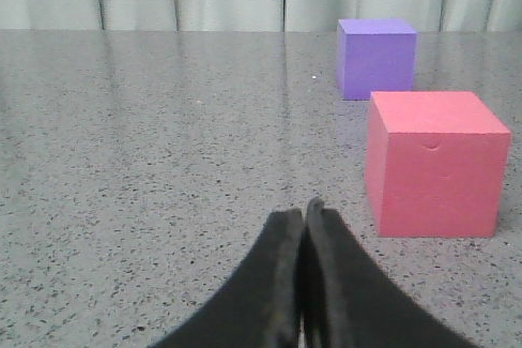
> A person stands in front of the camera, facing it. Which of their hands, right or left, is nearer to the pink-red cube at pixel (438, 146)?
left
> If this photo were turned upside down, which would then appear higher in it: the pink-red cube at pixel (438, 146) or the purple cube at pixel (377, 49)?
the pink-red cube
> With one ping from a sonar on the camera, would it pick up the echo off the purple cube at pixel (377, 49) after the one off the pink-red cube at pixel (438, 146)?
yes
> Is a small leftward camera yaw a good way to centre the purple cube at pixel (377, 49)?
no
